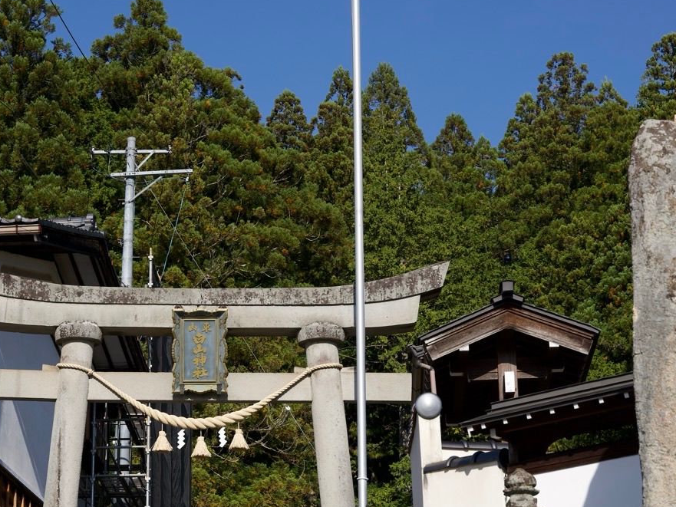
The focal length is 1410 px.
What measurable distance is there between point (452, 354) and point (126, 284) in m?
10.2

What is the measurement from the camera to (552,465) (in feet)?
61.1

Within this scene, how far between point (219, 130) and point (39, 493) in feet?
46.8

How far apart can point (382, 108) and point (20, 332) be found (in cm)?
3401

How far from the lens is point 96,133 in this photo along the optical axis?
130ft

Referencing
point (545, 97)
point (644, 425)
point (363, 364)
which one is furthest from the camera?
point (545, 97)

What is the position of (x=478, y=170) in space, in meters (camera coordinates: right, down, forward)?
(4.55, -2.68, 47.06)

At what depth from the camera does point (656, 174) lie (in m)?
12.9

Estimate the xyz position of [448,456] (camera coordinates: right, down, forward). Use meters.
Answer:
(1.49, 2.76, 19.16)

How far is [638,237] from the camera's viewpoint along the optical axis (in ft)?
41.9

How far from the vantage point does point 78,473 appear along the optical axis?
1748cm

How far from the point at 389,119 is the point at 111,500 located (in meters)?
24.8

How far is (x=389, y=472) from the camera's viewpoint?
38.5m

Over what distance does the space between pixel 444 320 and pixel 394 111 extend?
19.3m

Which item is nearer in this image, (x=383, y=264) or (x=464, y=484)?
(x=464, y=484)

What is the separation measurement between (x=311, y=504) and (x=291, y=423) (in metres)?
2.28

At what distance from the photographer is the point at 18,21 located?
129ft

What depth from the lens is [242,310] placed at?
62.6 ft

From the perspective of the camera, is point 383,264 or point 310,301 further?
point 383,264

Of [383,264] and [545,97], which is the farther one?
[545,97]

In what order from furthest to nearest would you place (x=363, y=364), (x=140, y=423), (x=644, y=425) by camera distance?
(x=140, y=423), (x=363, y=364), (x=644, y=425)

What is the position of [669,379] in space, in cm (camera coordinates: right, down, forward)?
(275, 106, 1204)

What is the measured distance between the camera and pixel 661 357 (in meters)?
12.1
